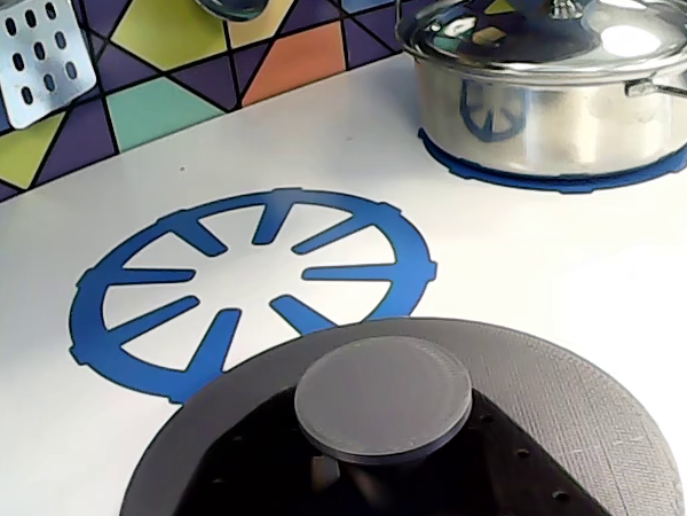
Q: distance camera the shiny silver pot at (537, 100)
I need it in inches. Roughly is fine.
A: 8
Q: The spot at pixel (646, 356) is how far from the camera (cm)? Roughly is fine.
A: 15
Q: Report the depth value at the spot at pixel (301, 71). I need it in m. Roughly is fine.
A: 0.32
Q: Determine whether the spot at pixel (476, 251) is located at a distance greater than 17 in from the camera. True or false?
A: False.
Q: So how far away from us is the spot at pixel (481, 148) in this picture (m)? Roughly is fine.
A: 0.23
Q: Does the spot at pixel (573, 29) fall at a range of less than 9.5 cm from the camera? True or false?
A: False.
